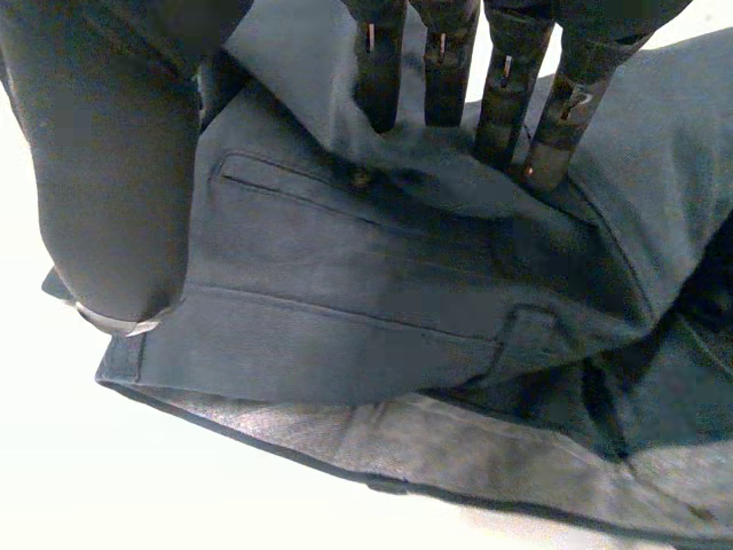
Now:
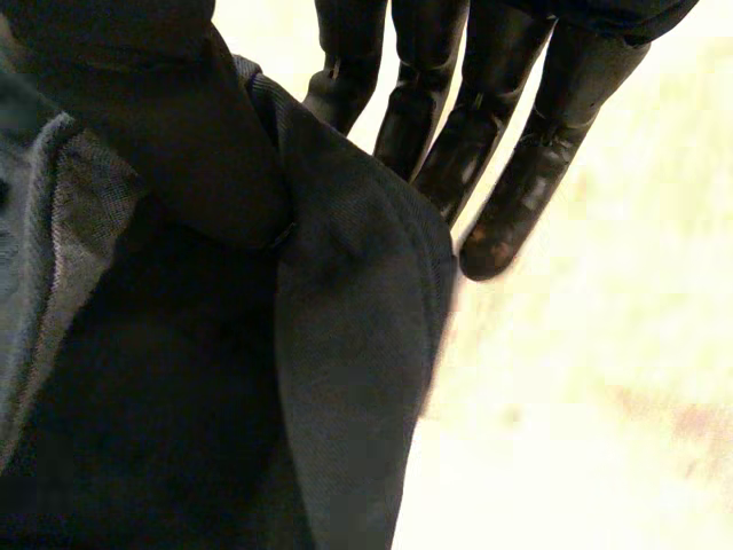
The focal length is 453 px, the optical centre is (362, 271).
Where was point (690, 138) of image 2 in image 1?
out of view
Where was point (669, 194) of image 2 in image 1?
out of view
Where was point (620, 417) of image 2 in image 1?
out of view
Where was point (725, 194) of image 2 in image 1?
out of view
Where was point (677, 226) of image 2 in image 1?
out of view
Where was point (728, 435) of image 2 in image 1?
out of view
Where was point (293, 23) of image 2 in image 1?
out of view
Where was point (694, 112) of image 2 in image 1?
out of view
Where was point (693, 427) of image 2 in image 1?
out of view
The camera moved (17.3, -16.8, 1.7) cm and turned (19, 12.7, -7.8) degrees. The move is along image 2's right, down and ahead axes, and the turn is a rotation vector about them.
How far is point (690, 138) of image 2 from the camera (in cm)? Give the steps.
Match in image 1: out of view, so can't triangulate
Depth by eye ~ 50.7 cm
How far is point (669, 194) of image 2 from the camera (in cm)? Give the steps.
Match in image 1: out of view, so can't triangulate
Depth by eye ~ 51.8 cm
